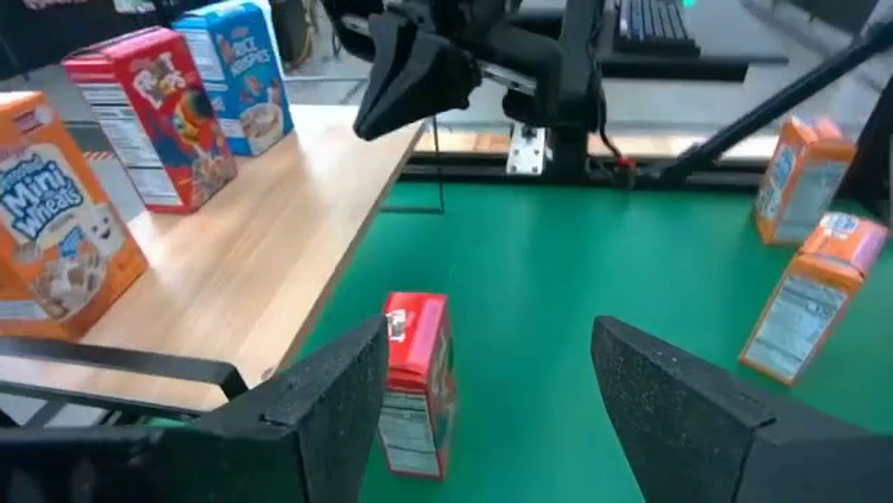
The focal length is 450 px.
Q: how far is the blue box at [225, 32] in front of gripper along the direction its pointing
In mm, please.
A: 329 mm.
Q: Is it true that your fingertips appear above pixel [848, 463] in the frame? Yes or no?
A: Yes.
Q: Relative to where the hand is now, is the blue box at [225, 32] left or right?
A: Left.
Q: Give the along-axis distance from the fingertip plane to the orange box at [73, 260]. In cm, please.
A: 14.4 cm.
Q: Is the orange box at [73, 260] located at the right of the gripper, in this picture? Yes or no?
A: No.
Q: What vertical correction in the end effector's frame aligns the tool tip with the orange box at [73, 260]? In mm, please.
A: Down 35 mm.
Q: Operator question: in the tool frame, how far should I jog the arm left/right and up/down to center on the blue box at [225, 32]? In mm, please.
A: Left 204 mm; up 104 mm.
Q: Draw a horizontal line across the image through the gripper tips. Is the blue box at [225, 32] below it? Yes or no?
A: No.
